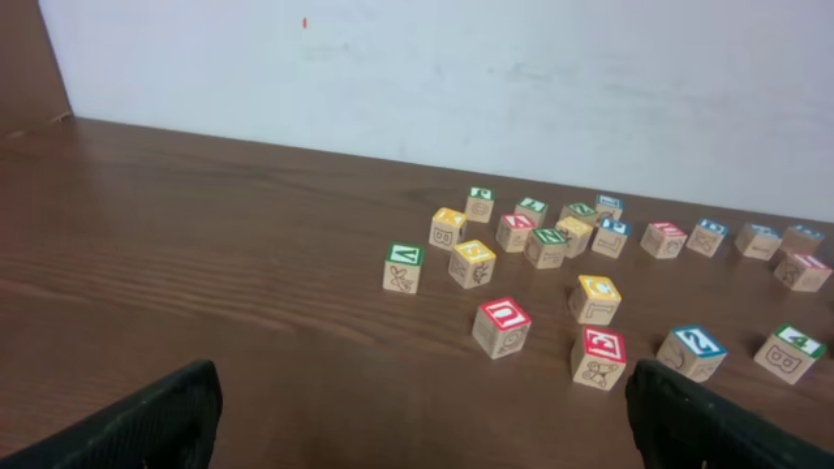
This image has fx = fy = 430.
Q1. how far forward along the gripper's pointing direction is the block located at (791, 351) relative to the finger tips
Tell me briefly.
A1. 186 mm or so.

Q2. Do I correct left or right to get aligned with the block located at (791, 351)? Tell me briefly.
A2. I'd say right.

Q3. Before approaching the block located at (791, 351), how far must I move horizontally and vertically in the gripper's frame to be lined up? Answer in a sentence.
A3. Move the gripper 292 mm to the right and 154 mm down.

